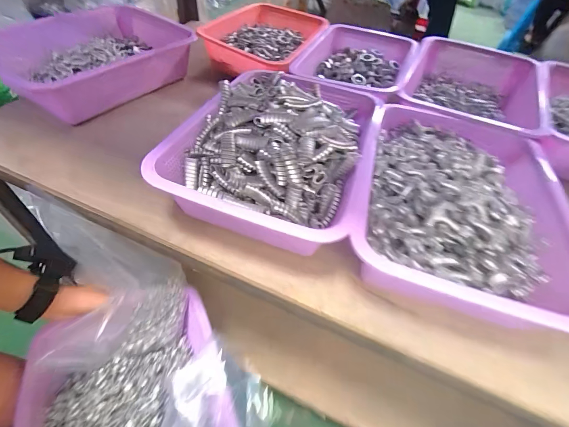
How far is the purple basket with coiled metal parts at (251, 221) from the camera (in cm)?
39.6
